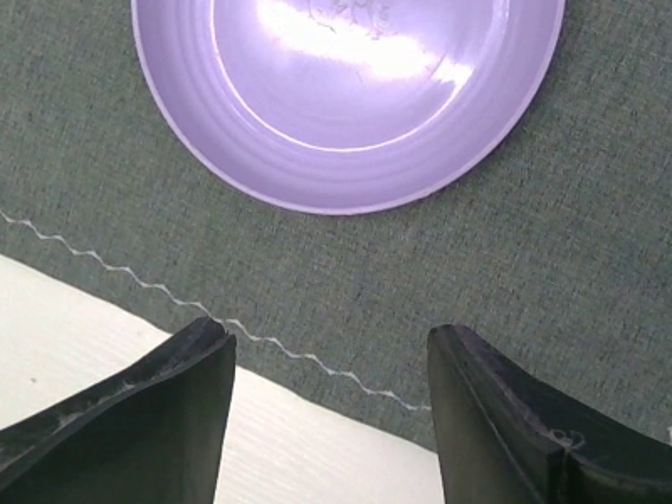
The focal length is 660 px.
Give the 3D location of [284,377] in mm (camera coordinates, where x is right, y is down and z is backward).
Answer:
(-27, 66, -350)

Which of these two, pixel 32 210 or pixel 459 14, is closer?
pixel 459 14

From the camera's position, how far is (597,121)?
0.989ft

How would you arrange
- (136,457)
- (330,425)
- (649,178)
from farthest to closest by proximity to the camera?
(330,425) > (649,178) > (136,457)

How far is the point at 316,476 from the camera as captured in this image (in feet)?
1.160

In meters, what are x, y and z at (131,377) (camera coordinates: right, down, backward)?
(-0.032, 0.020, -0.103)

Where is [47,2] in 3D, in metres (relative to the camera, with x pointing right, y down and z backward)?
(-0.155, -0.134, -0.352)

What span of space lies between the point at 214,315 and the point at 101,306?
6.7 centimetres

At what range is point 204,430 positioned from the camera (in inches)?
4.79

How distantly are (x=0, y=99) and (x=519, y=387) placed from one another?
358mm

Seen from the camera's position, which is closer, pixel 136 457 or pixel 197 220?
pixel 136 457

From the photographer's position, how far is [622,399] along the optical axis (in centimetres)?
31.4

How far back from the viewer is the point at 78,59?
0.352 m

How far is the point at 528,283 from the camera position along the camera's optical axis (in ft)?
1.040

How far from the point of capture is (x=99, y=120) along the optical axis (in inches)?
13.95

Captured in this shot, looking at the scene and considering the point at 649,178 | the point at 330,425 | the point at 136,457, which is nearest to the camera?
the point at 136,457

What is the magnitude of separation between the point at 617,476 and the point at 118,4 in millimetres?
350

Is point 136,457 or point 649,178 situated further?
point 649,178

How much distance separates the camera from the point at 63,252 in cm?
36.9

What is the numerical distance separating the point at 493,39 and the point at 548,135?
51 millimetres

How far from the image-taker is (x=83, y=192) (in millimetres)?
362

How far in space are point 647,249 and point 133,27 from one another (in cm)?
26.4

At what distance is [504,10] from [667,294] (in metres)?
0.151
